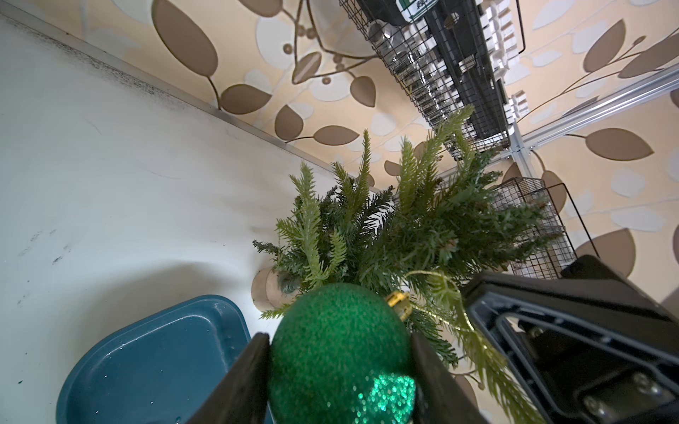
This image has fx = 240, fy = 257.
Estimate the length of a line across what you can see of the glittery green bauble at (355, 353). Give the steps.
Physical span ~ 4.6 cm
Edge pixels: (271, 353), (410, 353)
Span in pixels = 410 - 271 = 139 px
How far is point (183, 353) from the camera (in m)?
0.309
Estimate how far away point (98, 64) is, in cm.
34.8
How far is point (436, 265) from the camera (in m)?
0.169
